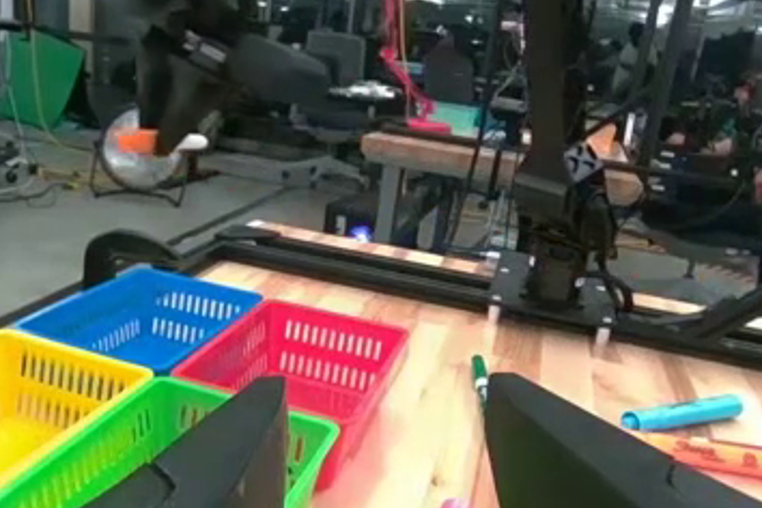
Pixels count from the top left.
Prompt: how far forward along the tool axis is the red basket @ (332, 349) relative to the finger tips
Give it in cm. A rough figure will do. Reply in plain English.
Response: The forward distance from the fingertips along the gripper's pointing direction to the red basket is 38 cm.

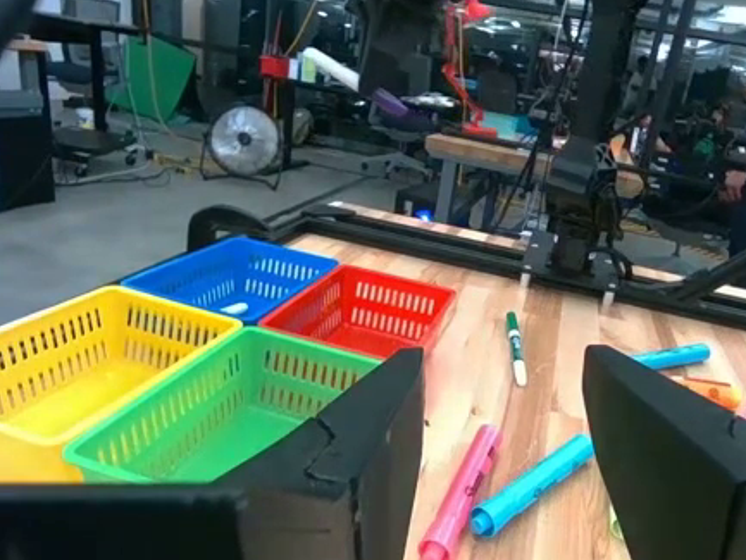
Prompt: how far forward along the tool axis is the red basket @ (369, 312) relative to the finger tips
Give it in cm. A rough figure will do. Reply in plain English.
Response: The forward distance from the fingertips along the gripper's pointing direction to the red basket is 38 cm.

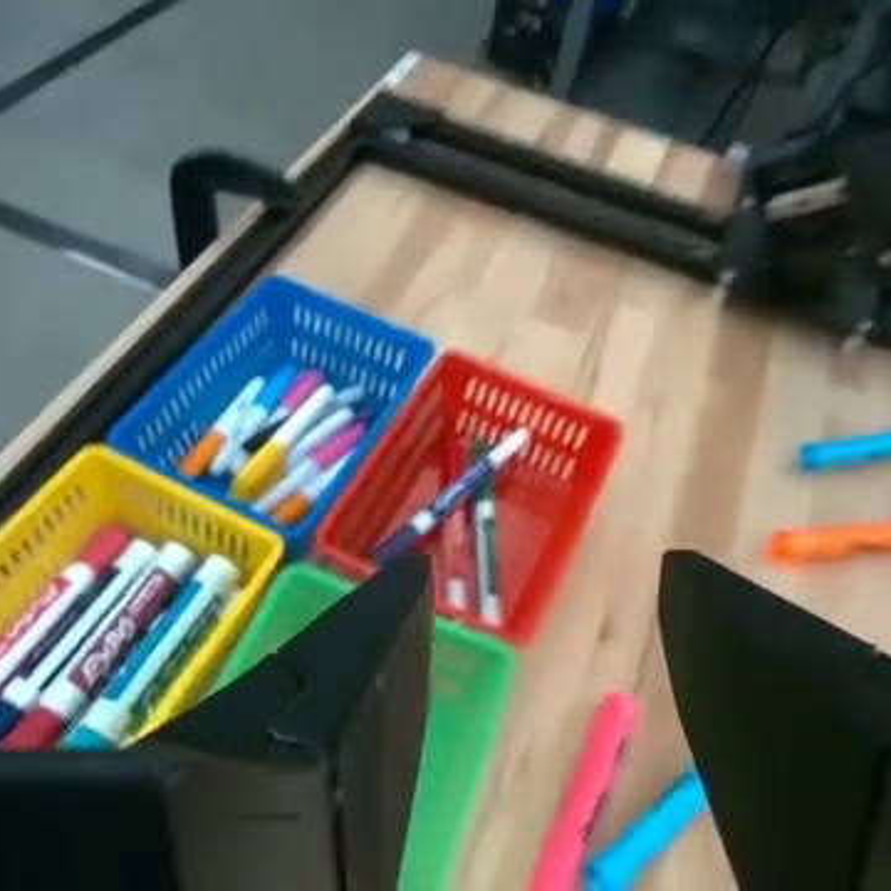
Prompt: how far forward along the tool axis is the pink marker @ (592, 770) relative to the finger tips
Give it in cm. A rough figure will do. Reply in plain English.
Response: The forward distance from the fingertips along the gripper's pointing direction to the pink marker @ (592, 770) is 20 cm.

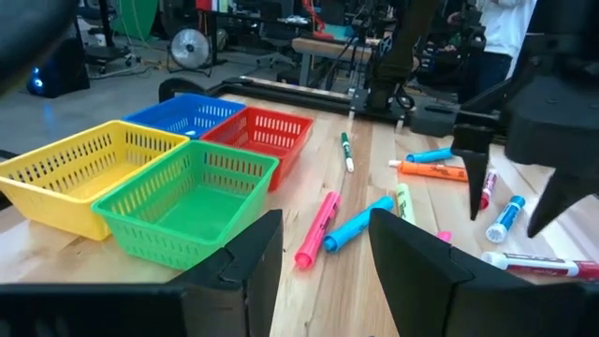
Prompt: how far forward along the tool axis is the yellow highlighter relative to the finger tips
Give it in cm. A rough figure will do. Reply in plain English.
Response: The forward distance from the fingertips along the gripper's pointing direction to the yellow highlighter is 26 cm.

